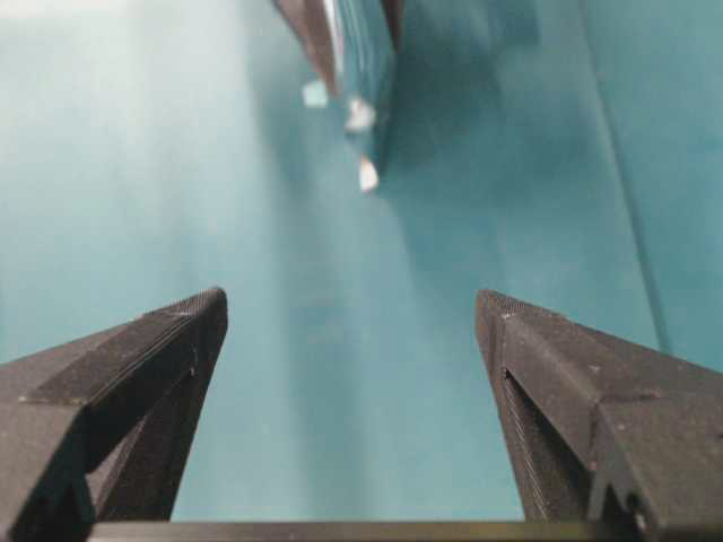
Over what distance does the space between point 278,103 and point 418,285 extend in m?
0.12

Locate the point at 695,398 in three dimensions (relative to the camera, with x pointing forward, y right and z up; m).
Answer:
(0.089, 0.041, -0.014)

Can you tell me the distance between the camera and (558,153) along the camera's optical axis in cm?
38.0

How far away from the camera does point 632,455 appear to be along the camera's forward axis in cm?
8.1

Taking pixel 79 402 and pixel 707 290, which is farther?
pixel 707 290

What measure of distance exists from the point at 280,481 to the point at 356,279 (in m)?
0.11

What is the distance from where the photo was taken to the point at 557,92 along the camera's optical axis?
1.266ft

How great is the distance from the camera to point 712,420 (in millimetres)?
83

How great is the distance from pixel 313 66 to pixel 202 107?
0.07 metres

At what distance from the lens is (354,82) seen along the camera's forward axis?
0.26m

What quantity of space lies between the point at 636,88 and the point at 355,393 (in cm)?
21.6

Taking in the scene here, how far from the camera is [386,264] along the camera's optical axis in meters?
0.38

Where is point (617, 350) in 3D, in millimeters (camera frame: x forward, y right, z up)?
(108, 38, -10)

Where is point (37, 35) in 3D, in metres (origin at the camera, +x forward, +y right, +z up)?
(0.408, -0.177, 0.137)

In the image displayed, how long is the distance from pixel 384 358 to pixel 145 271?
0.13 m

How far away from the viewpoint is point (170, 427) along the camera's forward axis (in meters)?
0.13

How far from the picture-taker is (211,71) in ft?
1.31

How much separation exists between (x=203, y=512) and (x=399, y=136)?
0.21m

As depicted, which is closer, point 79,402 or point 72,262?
point 79,402

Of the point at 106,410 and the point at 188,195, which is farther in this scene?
the point at 188,195

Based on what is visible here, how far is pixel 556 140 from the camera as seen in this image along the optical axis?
15.02 inches
